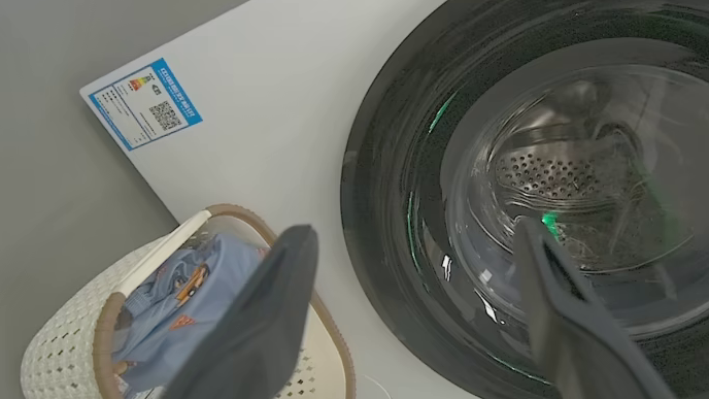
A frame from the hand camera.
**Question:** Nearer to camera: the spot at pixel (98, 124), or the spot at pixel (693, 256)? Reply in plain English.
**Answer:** In the comparison between the spot at pixel (98, 124) and the spot at pixel (693, 256), the closer to the camera is the spot at pixel (693, 256).

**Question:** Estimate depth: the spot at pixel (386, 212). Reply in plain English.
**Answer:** Relative to the camera, the spot at pixel (386, 212) sits at a depth of 47 centimeters.

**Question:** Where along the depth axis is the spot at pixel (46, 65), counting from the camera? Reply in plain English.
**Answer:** The spot at pixel (46, 65) has a depth from the camera of 52 centimeters.

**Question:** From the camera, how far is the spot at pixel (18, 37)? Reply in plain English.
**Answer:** Relative to the camera, the spot at pixel (18, 37) sits at a depth of 51 centimeters.

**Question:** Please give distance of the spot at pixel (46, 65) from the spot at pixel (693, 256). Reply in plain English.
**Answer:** The Euclidean distance from the spot at pixel (46, 65) to the spot at pixel (693, 256) measures 66 centimeters.

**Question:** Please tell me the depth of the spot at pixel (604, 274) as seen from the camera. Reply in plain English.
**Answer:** The depth of the spot at pixel (604, 274) is 53 centimeters.

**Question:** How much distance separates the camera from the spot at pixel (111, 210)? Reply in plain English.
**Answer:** The spot at pixel (111, 210) lies at roughly 55 centimeters from the camera.

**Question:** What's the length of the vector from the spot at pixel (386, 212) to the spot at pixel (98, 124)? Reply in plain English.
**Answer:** The distance of the spot at pixel (386, 212) from the spot at pixel (98, 124) is about 32 centimeters.

